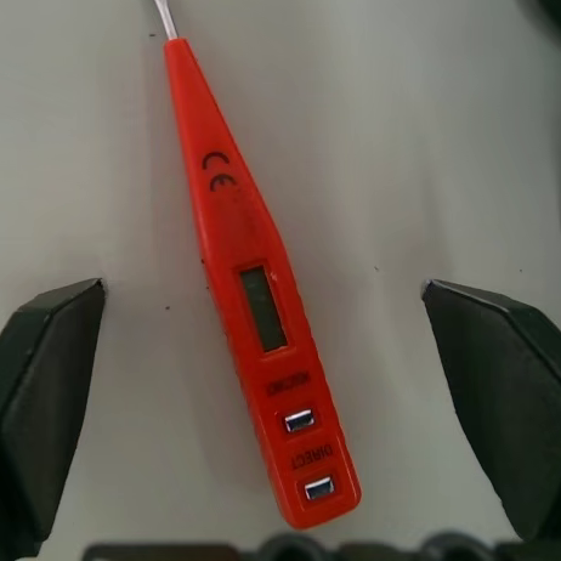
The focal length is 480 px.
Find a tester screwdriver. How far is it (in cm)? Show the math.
Location: (254, 281)
Opposite edges: (203, 261), (280, 237)
Span in the image = √((280 − 203)² + (261 − 237)²) = 81 px
Real span ≈ 1.6 cm
Depth = focal length × real span / span in the image = 480 × 1.6 / 81 = 9.5 cm
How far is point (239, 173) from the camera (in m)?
0.096
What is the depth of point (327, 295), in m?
0.108
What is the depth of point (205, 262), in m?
0.096
